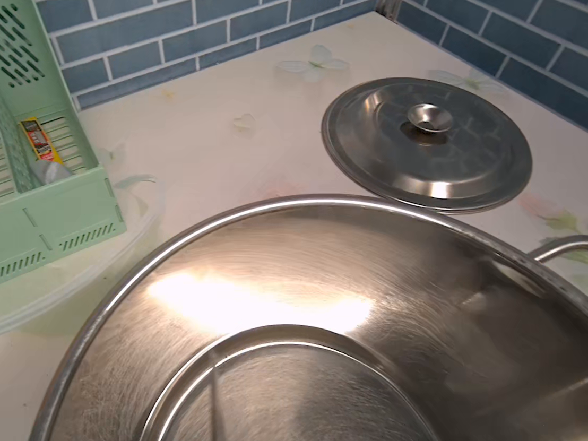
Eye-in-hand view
Between the round steel lid at (468, 162) and the point at (184, 43), the more distant from the lens is the point at (184, 43).
Along the camera's viewing axis, the point at (316, 51) is 26.6 inches out.
Between the point at (46, 424) and the point at (525, 30), the one closer to the camera is the point at (46, 424).
Of the point at (339, 269) and the point at (508, 155), the one with the larger depth is the point at (508, 155).
